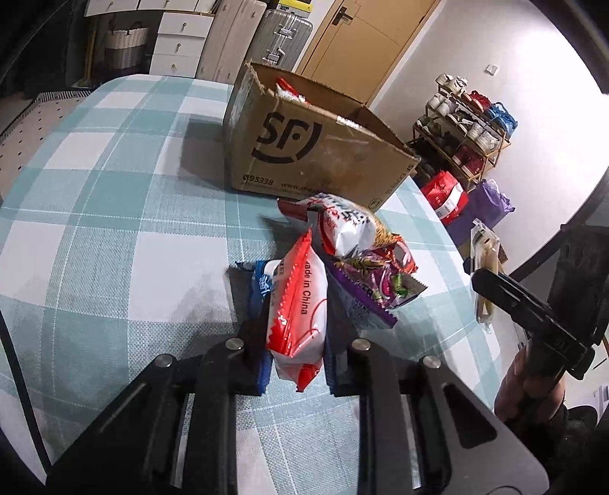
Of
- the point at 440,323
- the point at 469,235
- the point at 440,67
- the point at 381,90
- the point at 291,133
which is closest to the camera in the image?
the point at 291,133

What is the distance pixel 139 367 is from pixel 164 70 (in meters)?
1.78

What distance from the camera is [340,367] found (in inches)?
2.77

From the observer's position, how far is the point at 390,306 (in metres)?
0.16

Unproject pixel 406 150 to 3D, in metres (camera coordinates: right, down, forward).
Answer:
(0.135, -0.109, 0.254)

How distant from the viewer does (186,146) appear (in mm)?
244

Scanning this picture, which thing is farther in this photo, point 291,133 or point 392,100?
point 392,100

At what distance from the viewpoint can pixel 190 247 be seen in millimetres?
173

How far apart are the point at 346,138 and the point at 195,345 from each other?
209mm

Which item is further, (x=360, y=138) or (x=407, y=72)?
(x=407, y=72)

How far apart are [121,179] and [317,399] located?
258mm

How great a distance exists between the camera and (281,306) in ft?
0.28

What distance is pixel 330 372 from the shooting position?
72 mm

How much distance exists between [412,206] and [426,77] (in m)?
2.27

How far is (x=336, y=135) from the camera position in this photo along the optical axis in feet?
0.64

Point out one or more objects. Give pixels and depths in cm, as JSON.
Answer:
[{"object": "blue packet", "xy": [261, 284], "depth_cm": 15.2}, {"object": "red-and-white snack packet", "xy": [299, 305], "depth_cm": 8.7}, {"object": "open cardboard box", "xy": [305, 152], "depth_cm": 20.6}, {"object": "purple packet", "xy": [375, 286], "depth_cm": 16.0}, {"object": "checked table", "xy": [114, 213], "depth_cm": 15.5}, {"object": "white-and-red noodle bag", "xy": [343, 225], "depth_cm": 18.1}]

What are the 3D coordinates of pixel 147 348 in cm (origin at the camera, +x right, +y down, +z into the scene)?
(-9.6, 7.0, 11.5)

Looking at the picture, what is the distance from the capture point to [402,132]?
6.594ft
